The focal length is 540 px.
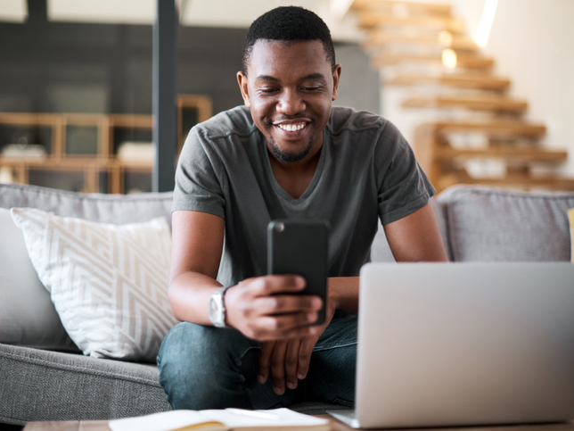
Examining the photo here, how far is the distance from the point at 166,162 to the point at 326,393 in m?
1.23

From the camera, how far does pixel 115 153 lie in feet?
14.9

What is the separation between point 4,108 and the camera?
14.1 feet

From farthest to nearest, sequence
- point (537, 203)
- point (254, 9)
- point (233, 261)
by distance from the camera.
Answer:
point (254, 9) → point (537, 203) → point (233, 261)

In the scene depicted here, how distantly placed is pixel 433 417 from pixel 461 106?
3230 mm

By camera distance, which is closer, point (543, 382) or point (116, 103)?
point (543, 382)

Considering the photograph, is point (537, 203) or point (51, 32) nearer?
point (537, 203)

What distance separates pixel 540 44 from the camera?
3.33 metres

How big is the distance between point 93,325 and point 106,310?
43 mm

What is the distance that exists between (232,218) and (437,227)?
1.52 ft

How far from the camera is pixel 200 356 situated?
2.97ft

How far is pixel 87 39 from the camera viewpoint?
14.3 ft

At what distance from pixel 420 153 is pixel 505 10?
113 centimetres

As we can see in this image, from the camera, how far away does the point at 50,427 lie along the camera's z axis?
0.66m

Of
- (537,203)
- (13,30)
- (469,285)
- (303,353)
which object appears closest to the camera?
(469,285)

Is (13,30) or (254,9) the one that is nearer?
(254,9)

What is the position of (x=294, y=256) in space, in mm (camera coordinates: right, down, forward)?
(10, 54, 706)

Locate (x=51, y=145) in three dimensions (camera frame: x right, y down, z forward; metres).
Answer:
(-1.94, -0.58, 4.42)

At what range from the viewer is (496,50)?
12.5 ft

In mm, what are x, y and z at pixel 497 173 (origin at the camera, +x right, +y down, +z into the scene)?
(1391, -277, 3590)

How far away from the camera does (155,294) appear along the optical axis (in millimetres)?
1357

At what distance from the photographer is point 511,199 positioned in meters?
1.86

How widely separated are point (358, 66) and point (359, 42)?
258 millimetres
